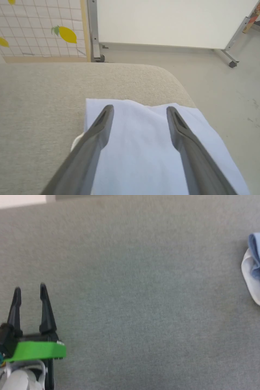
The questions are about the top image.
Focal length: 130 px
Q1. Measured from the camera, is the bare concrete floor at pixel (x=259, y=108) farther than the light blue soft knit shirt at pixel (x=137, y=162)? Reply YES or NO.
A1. YES

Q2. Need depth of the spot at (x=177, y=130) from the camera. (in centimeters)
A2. 8.3 centimeters

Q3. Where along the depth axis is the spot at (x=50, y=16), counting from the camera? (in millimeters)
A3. 641 millimeters

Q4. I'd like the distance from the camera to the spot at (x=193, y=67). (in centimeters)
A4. 105.2 centimeters

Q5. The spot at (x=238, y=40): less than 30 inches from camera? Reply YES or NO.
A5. NO

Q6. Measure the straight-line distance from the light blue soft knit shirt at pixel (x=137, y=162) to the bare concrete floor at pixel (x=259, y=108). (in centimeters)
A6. 108.9 centimeters

